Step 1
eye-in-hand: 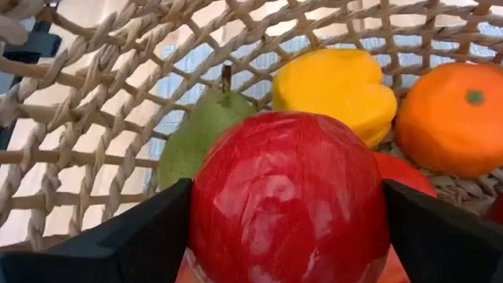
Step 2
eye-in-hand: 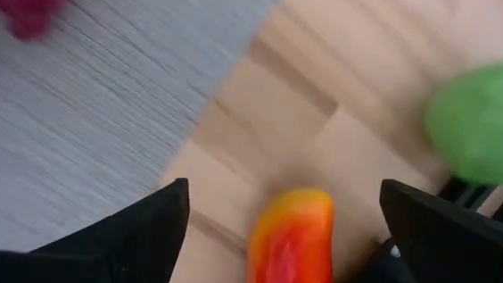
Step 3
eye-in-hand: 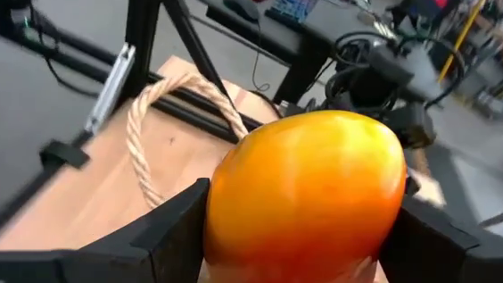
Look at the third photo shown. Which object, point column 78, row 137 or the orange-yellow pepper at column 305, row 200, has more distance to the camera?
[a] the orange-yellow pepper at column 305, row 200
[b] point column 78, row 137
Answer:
b
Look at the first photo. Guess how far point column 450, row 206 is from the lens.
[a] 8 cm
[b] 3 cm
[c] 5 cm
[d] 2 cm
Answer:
a
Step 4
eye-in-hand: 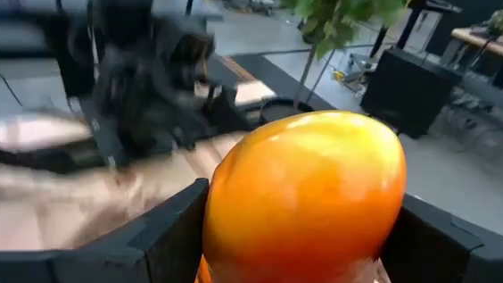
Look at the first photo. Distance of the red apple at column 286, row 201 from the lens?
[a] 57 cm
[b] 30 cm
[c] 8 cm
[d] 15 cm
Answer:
c
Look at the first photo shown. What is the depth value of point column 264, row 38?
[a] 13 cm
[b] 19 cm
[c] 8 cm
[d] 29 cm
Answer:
b
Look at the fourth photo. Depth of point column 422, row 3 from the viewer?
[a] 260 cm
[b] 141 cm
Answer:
a
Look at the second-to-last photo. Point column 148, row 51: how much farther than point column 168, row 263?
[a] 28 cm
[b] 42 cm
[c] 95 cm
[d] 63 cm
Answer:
b
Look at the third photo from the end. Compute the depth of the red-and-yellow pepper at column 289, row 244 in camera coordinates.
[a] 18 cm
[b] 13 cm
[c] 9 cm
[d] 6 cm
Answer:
a
